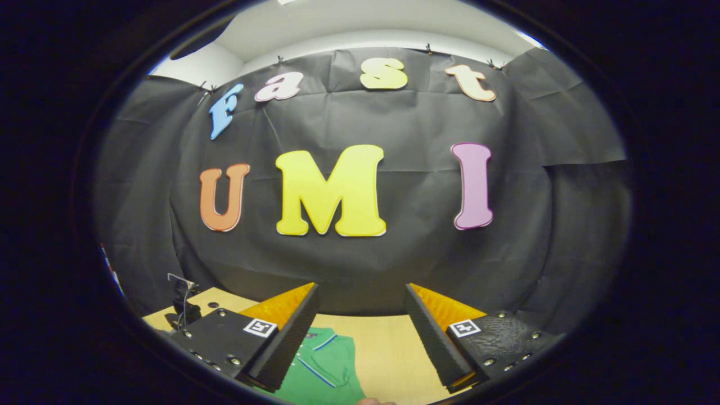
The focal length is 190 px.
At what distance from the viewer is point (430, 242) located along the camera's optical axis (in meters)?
0.503

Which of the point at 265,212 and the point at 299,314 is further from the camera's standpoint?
the point at 265,212

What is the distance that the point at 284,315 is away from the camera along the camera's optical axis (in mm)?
84

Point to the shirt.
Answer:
(323, 368)

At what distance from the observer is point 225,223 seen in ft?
1.832

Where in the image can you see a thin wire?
[183, 315]

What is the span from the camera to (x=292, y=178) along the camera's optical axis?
563 millimetres

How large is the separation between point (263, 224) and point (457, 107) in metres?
0.887

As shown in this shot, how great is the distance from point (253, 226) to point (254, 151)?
0.322m

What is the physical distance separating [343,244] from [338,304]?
24.7 centimetres

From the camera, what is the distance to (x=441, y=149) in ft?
1.739

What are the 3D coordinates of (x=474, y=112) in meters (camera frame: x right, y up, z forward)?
(0.460, 0.433, 0.521)

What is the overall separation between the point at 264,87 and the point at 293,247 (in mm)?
839

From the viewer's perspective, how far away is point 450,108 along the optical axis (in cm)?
54.4

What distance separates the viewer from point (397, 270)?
510 mm

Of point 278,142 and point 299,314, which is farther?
point 278,142

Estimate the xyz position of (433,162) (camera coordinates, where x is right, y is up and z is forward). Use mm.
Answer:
(235, 162, 528)

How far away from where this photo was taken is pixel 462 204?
0.496m

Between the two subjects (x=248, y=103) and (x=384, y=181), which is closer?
(x=384, y=181)
